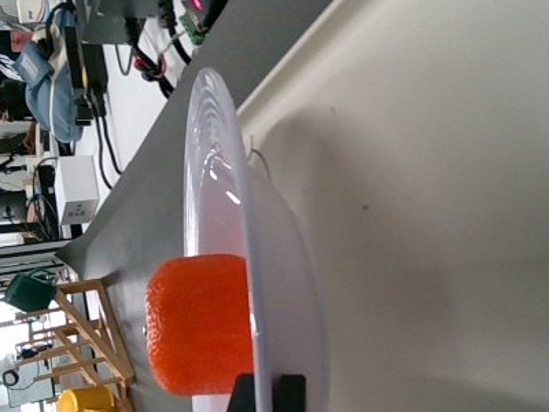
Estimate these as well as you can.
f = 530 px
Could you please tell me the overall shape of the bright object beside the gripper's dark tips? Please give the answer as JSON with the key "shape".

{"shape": "rounded block"}

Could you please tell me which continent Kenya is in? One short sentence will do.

Kenya is in Africa.

I'd like the distance from the camera to the point near <195, 328>. Tell me briefly.

Around 20.8 cm.

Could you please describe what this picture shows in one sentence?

A sideways view of a workspace shows a bright orange-red block-like object at a translucent whitish dish held near a gripper's dark tips, with cables, a wooden stand and other items in the background.

If I'm looking through this camera, how far away is the plate near <221, 188>? Answer in a sentence.

Its depth is about 26.3 cm.

Depth reading at the point near <511, 169>? Tell me briefly.

Maybe 16.1 cm.

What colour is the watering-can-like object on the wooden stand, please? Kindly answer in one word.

Green

